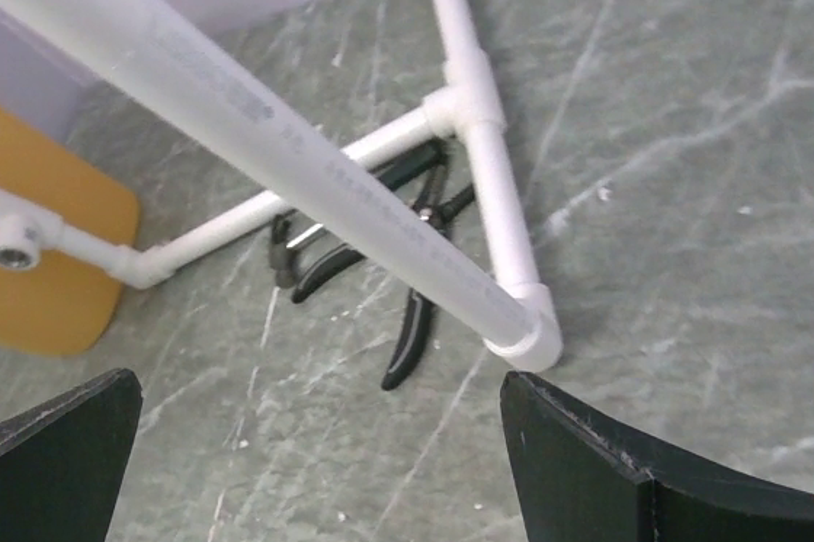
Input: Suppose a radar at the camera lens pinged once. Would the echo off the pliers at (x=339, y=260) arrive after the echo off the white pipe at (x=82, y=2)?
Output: yes
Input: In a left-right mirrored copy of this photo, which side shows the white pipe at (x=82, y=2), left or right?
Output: right
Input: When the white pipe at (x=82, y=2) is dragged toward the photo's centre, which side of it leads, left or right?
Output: right
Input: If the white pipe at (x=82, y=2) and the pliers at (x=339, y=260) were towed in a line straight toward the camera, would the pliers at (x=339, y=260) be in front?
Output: no
